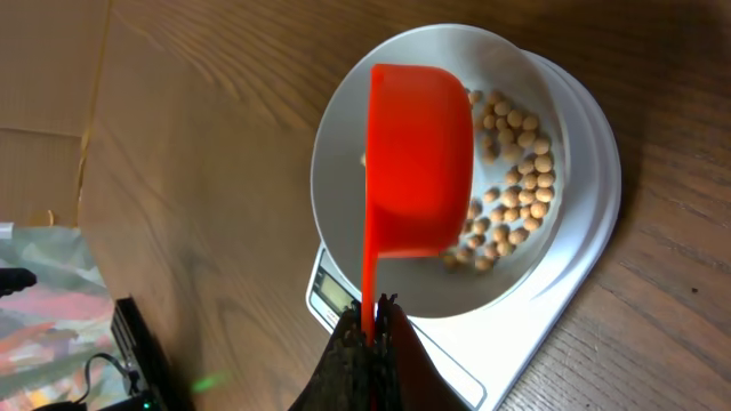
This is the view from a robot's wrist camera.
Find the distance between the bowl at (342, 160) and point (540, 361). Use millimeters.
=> around 151 mm
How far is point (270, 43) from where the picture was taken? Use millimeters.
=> around 355 mm
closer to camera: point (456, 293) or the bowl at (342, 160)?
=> point (456, 293)
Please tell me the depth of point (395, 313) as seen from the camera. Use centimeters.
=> around 8.6 cm
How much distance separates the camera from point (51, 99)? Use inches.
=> around 27.5 in
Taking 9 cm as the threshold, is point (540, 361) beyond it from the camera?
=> yes
